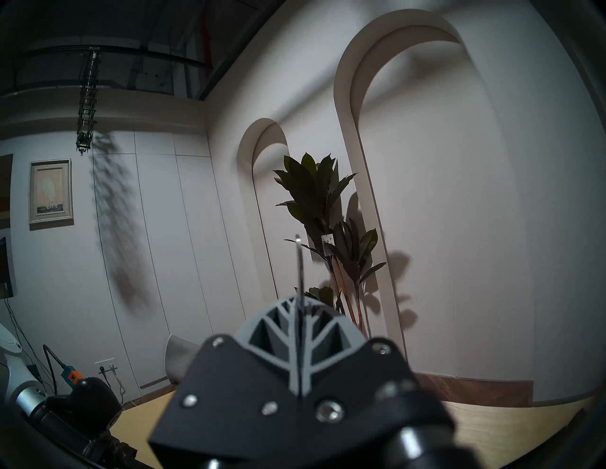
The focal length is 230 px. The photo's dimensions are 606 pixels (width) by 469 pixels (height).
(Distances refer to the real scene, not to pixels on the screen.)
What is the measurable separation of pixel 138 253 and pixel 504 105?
2.751m

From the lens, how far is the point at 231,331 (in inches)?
97.46

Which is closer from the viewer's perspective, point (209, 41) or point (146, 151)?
point (146, 151)

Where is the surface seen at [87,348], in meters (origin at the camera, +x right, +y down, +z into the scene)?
(-1.777, 0.952, 1.552)

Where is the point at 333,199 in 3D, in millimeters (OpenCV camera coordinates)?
(193, -198, 1305)

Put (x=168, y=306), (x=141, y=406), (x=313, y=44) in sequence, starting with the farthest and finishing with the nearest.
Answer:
(x=168, y=306) → (x=313, y=44) → (x=141, y=406)

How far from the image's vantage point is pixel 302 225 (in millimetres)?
2019

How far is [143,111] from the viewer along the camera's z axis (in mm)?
2164

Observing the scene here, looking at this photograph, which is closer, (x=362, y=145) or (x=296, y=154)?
(x=362, y=145)

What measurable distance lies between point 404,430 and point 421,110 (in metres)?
1.563

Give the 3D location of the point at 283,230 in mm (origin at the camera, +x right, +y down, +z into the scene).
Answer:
(-157, -35, 2222)

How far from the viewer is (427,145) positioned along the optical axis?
1.239 metres

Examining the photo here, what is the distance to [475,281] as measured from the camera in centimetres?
114.2

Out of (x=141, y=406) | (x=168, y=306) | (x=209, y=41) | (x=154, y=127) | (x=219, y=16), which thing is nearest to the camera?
(x=141, y=406)

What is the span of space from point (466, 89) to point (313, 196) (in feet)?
3.330

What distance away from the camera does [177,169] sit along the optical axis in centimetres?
235.7

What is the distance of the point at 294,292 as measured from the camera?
2.215 metres

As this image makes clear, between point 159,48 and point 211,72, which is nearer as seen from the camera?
point 211,72

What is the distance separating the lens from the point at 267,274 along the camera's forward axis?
7.895ft

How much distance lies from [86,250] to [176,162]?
1.231 m

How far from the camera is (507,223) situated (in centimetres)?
99.9

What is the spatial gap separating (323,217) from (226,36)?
3.669 meters

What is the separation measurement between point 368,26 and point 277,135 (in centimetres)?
117.0
